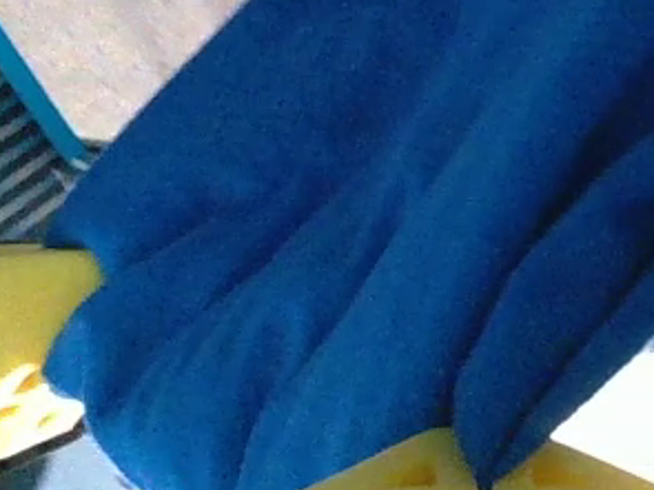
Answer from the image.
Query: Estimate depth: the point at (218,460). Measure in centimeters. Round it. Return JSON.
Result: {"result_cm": 17}
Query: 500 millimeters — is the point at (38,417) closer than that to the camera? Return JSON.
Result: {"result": true}
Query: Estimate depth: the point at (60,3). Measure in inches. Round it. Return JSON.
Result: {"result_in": 22}
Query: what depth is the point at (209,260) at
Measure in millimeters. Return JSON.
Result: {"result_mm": 208}
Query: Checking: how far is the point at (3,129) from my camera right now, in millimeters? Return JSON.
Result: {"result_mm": 750}
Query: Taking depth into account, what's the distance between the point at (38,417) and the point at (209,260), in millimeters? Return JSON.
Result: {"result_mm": 66}
